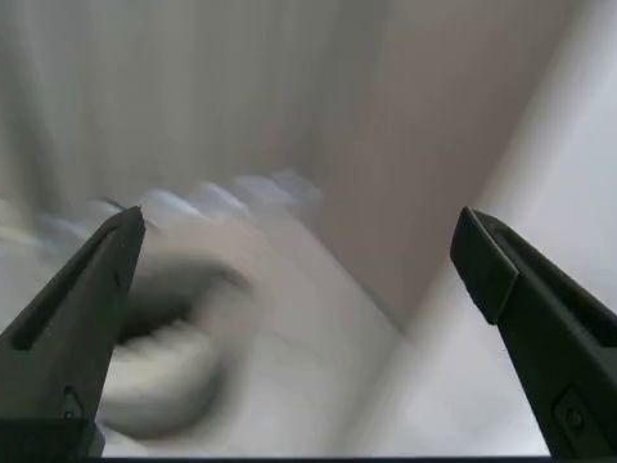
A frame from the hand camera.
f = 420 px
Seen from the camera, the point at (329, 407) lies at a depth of 45.9 in.
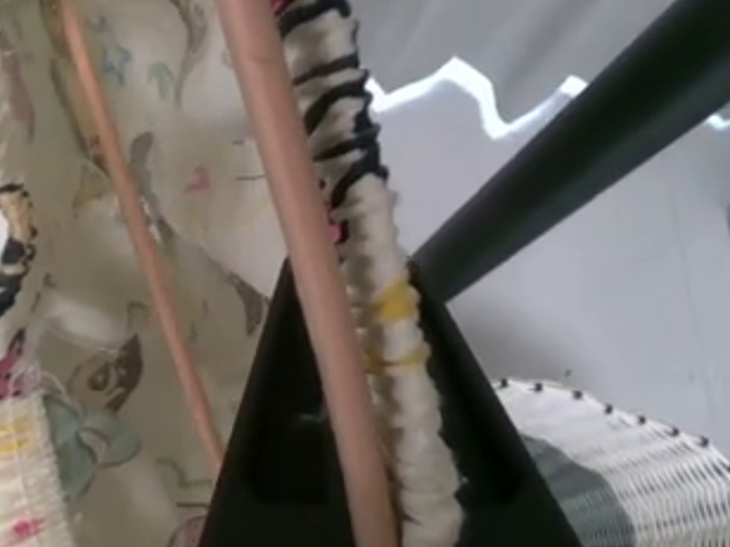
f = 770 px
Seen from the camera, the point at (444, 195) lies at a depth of 49.2 in.
